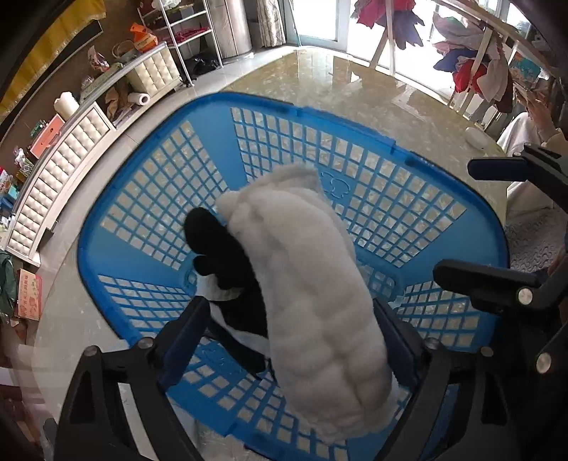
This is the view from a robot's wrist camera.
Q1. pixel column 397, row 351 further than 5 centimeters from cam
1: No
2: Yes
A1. 2

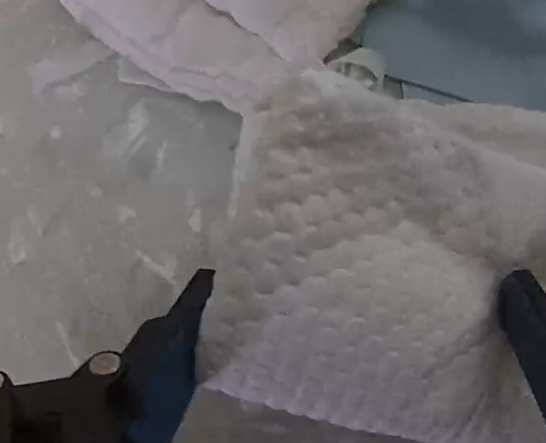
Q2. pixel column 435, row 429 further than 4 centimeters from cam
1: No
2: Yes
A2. 2

